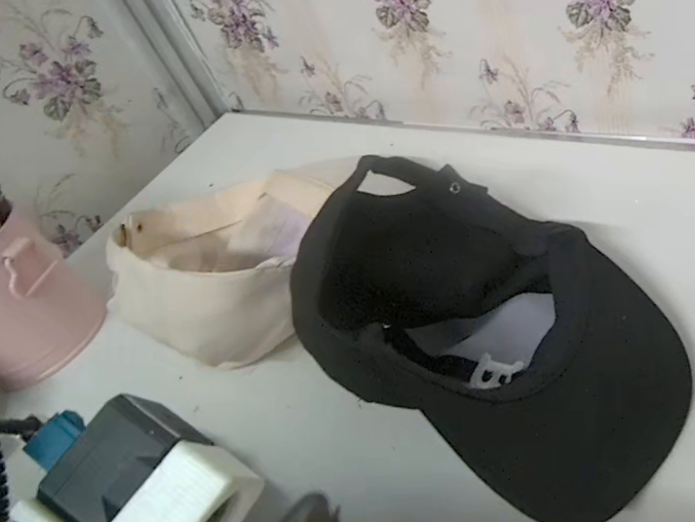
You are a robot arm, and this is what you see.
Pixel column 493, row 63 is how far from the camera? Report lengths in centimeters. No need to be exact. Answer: Somewhere near 66 centimeters.
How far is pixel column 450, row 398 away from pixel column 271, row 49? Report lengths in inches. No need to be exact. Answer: Approximately 22 inches.
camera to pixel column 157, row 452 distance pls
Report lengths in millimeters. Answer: Looks like 242 millimeters.
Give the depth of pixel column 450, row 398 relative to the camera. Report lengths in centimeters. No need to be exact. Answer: Approximately 38 centimeters.
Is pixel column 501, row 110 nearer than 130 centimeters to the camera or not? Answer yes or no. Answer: yes
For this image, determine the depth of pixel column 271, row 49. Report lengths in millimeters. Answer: Approximately 837 millimeters.
